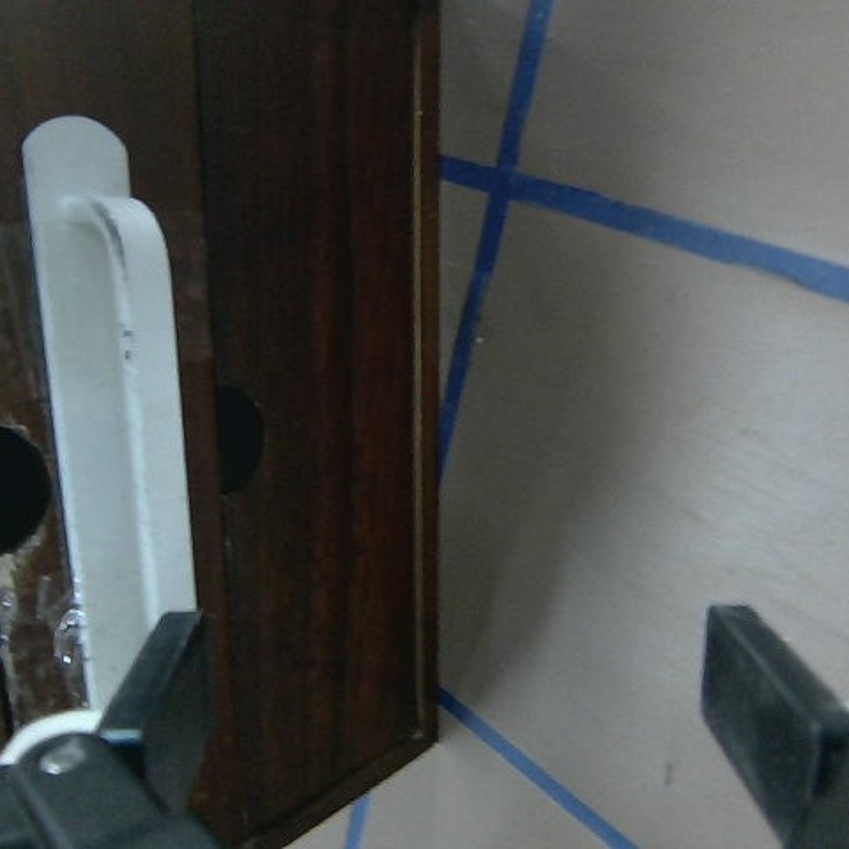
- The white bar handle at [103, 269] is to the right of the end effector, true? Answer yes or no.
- no
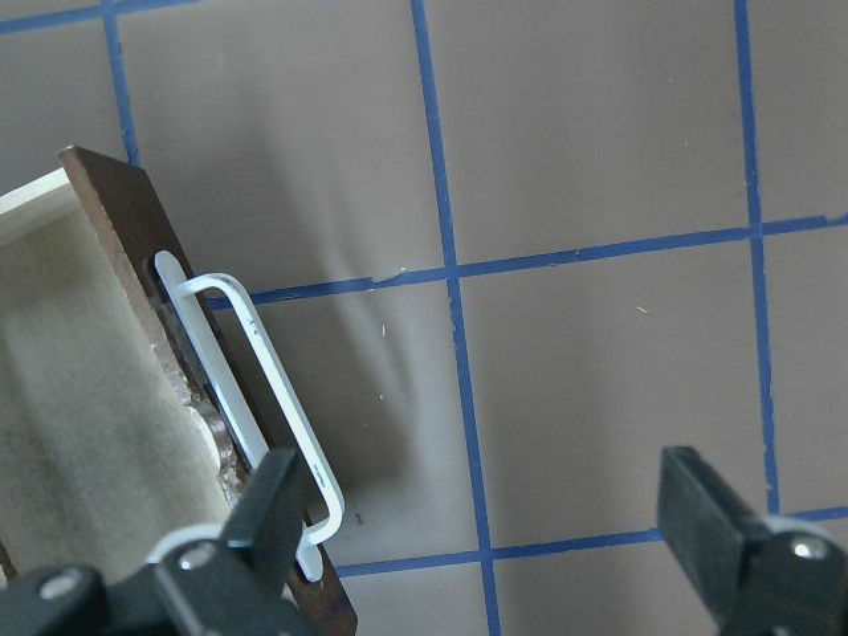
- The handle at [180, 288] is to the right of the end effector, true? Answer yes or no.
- no
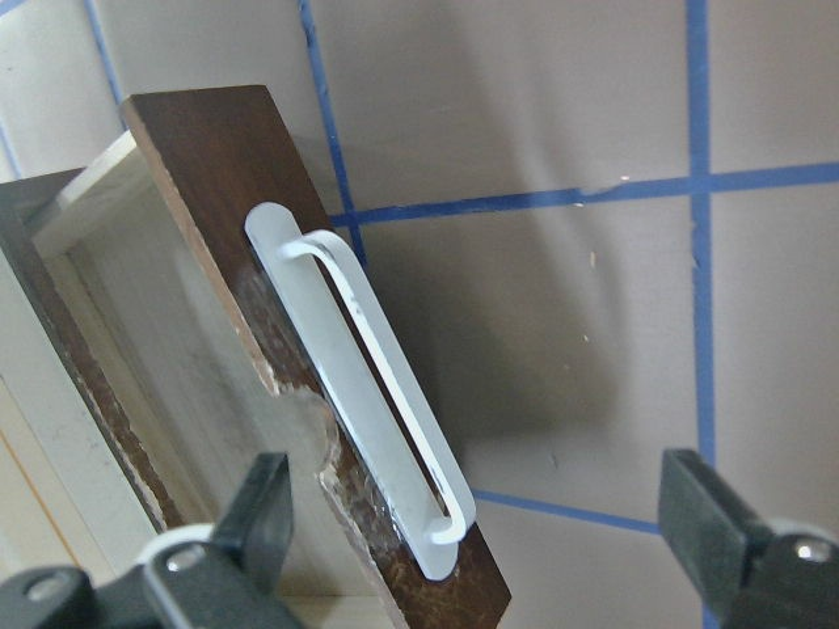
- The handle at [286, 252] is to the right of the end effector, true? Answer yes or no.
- no
